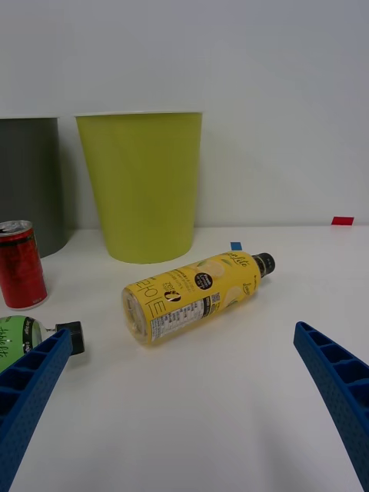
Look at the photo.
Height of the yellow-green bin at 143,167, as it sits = 0.22 m
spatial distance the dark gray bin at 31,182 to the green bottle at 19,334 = 0.30 m
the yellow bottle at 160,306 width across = 0.06 m
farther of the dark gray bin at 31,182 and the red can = the dark gray bin
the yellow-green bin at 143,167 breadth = 0.16 m
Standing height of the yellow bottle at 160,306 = 0.07 m
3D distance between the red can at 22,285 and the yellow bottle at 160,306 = 0.19 m
